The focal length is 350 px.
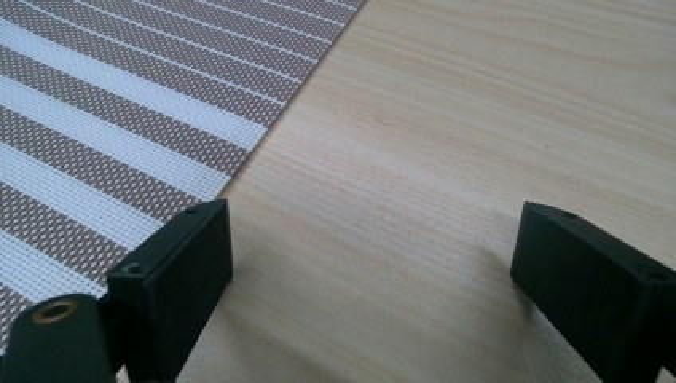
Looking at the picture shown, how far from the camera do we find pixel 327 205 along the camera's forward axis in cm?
11.5

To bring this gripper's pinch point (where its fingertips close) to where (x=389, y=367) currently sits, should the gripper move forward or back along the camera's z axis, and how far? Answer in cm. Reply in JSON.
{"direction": "back", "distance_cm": 2.0}

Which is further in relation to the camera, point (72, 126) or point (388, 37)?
point (388, 37)

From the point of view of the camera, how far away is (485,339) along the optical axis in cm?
9.6

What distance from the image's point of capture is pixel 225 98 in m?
0.135

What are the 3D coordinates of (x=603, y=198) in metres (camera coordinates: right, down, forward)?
(0.090, 0.003, 0.116)

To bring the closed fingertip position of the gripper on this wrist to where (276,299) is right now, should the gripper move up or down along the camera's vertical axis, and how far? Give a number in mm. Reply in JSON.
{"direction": "down", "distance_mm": 25}

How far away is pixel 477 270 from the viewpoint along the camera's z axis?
105mm

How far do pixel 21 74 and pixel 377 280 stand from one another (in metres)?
0.164

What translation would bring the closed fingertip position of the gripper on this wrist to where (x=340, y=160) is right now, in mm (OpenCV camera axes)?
(-8, -17, 10)

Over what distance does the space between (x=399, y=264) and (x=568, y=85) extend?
10.5 cm

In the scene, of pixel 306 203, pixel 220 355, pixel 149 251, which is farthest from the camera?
pixel 306 203

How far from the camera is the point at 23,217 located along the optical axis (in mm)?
111

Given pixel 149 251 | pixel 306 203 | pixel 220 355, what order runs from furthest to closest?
pixel 306 203, pixel 220 355, pixel 149 251

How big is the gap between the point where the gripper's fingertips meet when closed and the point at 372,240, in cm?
1.0

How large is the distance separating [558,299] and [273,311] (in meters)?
0.071

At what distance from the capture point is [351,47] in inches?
5.89

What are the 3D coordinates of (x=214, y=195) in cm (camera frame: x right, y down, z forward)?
(-4.1, 0.1, 11.5)

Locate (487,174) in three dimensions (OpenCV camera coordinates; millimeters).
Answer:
(52, -6, 120)

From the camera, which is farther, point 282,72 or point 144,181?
point 282,72

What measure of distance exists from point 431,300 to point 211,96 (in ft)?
0.357

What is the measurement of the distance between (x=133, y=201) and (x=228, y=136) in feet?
0.126

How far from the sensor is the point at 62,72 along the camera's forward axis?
0.142 meters

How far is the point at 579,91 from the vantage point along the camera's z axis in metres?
0.138

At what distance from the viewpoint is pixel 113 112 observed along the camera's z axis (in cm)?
13.2

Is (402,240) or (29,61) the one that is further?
(29,61)

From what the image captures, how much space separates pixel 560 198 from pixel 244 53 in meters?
0.133
